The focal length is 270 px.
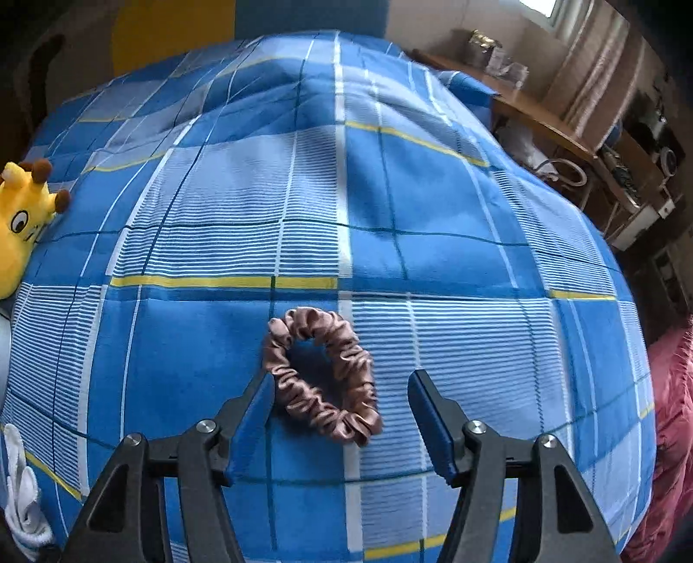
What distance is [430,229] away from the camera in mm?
180

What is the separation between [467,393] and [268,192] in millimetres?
187

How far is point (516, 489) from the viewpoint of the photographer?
0.108 m

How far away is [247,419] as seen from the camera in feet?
0.258

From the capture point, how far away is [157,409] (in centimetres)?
11.0

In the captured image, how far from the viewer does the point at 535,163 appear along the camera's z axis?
1.676 ft

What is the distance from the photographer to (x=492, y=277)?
6.69 inches

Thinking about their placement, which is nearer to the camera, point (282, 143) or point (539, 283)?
point (539, 283)

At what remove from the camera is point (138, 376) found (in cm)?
11.5

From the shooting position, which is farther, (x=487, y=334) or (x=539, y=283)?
(x=539, y=283)

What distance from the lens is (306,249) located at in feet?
0.520

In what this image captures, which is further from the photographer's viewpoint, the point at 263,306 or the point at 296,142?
the point at 296,142

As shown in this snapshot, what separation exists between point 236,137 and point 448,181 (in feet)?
0.653

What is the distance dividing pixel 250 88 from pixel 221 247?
21.7 cm

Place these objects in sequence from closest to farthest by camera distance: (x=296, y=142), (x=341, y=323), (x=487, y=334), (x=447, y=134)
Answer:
(x=341, y=323) → (x=487, y=334) → (x=296, y=142) → (x=447, y=134)

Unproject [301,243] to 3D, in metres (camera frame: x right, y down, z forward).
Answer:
(-0.024, -0.036, 0.160)

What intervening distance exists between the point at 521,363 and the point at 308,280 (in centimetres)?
14.9

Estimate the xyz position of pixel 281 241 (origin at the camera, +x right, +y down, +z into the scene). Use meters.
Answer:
(-0.037, -0.038, 0.159)

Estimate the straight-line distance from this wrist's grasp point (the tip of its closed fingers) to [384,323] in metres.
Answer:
0.038

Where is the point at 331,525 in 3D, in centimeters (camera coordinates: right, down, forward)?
(-0.5, 11.1, 9.8)

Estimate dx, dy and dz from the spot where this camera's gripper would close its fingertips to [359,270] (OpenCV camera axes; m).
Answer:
(0.010, -0.055, 0.028)

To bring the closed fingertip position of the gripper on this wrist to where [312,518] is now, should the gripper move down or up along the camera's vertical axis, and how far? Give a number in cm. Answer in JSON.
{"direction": "down", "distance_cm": 7.1}

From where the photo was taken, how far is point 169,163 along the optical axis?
18.6 cm

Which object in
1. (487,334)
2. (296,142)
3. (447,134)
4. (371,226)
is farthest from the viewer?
(447,134)

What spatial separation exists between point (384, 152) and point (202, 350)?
201 mm

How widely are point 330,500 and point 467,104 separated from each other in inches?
25.67

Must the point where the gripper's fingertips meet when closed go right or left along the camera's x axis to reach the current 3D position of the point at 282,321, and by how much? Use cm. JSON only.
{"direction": "left", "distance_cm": 3.0}
